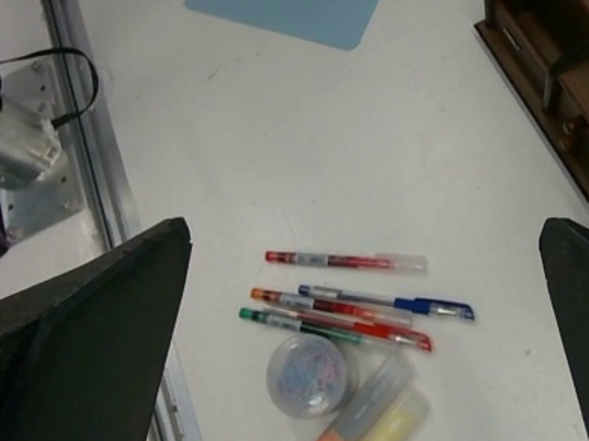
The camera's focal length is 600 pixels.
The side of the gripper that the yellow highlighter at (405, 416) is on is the right.
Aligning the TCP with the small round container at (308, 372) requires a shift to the left.
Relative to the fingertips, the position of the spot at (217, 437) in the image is lower.
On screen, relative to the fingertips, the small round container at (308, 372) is lower.
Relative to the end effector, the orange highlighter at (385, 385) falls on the right.
